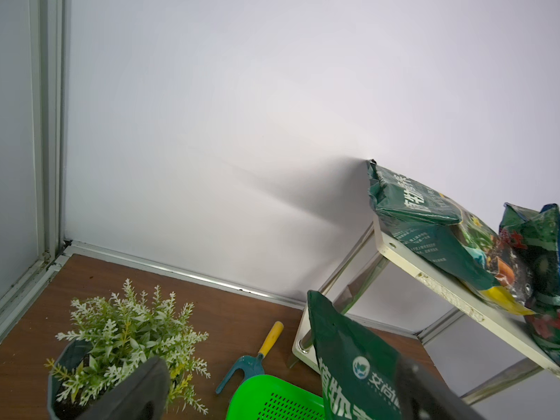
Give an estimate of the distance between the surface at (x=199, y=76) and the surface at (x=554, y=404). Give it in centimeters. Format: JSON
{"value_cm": 100.3}
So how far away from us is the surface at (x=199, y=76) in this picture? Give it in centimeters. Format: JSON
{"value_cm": 39.8}
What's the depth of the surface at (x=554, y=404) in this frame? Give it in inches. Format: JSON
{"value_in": 20.8}
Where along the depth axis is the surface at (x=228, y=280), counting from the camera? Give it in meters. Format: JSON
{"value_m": 0.617}
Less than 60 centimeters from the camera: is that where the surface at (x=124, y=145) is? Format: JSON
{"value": true}
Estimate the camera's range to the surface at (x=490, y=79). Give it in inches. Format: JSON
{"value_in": 18.0}
